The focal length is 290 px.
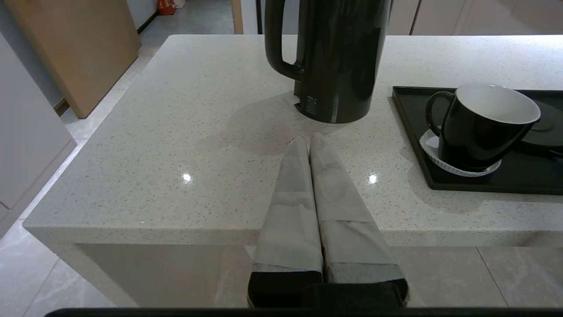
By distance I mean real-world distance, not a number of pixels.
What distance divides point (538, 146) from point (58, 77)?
7.732 ft

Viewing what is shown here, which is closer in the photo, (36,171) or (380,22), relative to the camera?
(380,22)

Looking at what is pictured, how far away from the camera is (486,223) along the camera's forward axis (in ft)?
1.123

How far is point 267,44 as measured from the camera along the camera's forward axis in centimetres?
39.7

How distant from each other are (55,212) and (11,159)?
151.2cm

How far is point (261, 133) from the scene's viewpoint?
0.465 meters

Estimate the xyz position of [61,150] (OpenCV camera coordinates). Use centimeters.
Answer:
(-135.7, -8.2, 172.3)

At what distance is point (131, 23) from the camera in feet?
8.864

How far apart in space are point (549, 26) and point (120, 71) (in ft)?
9.644

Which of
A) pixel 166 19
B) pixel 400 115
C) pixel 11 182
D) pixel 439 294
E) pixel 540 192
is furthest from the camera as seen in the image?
pixel 166 19

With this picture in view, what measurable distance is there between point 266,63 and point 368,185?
1.313 feet

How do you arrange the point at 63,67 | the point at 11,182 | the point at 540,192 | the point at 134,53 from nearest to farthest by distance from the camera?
the point at 540,192 → the point at 11,182 → the point at 63,67 → the point at 134,53

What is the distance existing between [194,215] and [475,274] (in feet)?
4.074

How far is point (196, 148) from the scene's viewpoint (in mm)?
437

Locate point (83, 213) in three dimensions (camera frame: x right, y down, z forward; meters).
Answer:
(-0.248, 0.062, 0.351)

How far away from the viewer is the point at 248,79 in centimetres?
59.5

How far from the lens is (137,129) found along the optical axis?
46.9cm

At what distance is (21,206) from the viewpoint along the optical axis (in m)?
1.461

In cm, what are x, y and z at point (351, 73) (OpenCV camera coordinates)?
(10.2, -13.5, 42.9)

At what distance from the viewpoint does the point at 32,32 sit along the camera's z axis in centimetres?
160.9

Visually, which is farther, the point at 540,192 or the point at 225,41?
the point at 225,41

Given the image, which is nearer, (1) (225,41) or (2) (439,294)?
(1) (225,41)

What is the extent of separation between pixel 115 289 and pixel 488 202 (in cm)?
57.1
